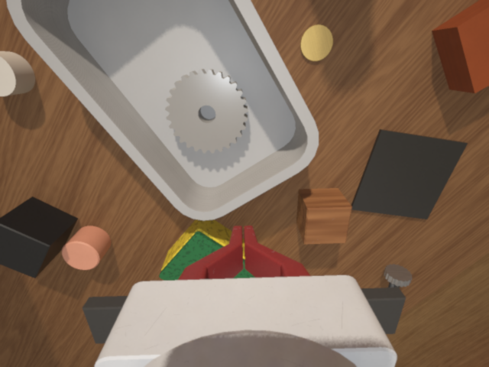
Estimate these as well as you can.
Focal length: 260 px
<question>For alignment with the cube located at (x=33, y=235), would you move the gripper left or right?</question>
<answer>left</answer>
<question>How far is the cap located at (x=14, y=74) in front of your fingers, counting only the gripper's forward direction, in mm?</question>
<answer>67</answer>
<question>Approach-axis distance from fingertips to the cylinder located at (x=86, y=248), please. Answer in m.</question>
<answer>0.064</answer>
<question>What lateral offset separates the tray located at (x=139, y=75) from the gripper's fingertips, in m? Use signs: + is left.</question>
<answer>0.073</answer>
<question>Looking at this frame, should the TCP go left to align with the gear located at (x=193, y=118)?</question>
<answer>yes</answer>
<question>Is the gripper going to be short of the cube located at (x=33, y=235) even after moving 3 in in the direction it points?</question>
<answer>no</answer>
